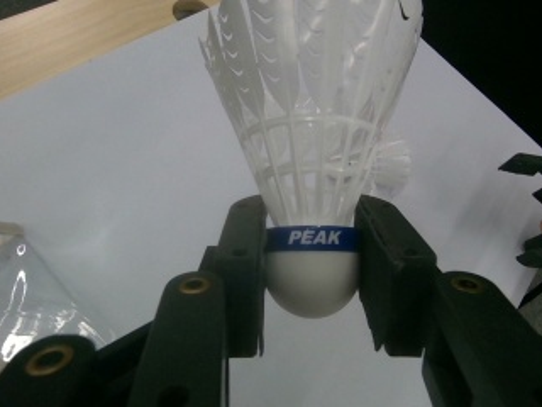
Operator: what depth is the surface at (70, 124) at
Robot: Approximately 13.3 in.
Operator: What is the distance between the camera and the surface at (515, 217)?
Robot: Approximately 17.7 in.
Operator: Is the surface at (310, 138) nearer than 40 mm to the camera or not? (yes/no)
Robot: No.
